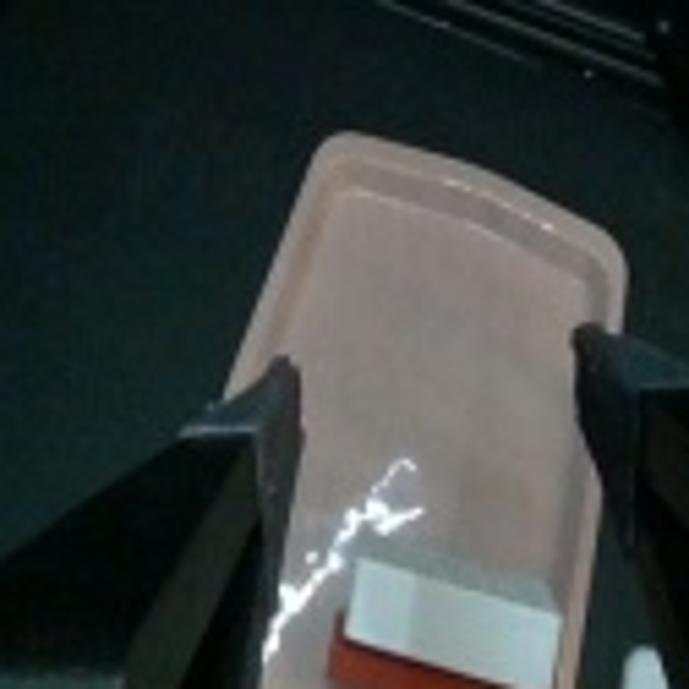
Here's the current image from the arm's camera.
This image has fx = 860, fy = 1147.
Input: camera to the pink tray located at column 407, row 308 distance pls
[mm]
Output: 376 mm
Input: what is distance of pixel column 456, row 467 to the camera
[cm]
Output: 35.0 cm
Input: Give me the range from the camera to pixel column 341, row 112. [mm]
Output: 419 mm
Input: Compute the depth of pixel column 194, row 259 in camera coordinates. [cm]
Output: 38.8 cm
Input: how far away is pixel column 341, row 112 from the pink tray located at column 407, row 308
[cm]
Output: 9.0 cm
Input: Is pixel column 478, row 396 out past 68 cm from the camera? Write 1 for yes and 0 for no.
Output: 0
